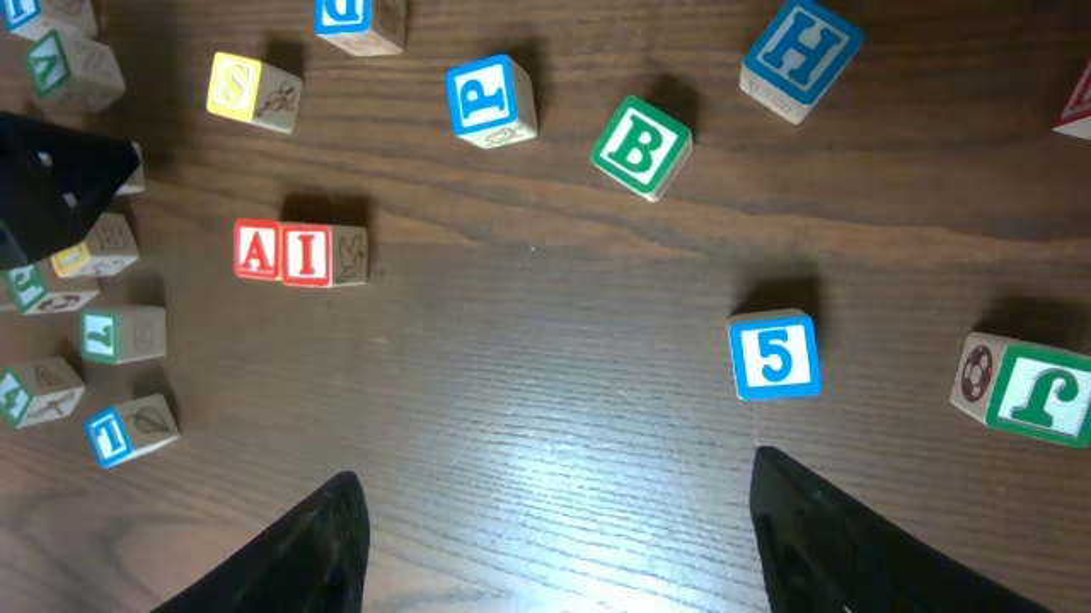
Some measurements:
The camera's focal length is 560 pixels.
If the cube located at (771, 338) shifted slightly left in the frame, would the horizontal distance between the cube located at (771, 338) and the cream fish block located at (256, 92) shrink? yes
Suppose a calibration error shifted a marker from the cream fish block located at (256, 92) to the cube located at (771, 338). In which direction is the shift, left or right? right
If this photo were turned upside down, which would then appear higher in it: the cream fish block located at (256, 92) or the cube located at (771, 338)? the cube
